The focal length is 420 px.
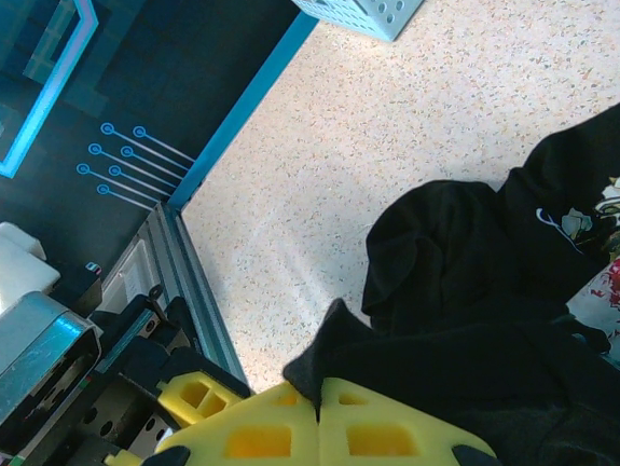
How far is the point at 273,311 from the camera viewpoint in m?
0.427

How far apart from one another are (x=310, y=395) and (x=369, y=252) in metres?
0.228

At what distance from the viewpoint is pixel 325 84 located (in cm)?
50.0

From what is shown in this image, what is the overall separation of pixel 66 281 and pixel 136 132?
21.27 inches

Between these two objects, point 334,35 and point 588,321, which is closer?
point 588,321

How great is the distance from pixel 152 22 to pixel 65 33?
0.344ft

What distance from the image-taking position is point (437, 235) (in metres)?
0.270

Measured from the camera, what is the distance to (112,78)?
0.569 m

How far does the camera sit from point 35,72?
530 mm

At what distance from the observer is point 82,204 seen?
654 millimetres

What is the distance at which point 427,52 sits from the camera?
40.5 cm

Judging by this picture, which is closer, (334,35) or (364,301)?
(364,301)

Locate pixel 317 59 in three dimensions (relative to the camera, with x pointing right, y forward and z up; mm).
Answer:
(9, 528, 215)

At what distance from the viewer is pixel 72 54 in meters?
0.534

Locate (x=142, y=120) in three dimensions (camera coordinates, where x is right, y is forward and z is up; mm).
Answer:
(-243, 616, 164)

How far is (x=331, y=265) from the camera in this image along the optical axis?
0.395 meters

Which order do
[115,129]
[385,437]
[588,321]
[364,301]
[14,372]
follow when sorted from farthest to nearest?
[115,129] → [364,301] → [588,321] → [14,372] → [385,437]

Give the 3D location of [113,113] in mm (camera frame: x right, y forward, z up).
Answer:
(-276, 595, 167)

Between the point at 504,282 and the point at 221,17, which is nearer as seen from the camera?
the point at 504,282

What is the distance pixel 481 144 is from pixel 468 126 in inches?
0.89

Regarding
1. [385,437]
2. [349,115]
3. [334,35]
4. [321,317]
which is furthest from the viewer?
[334,35]

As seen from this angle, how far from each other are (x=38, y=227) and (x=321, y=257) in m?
0.492

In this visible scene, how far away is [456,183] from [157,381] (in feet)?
0.725
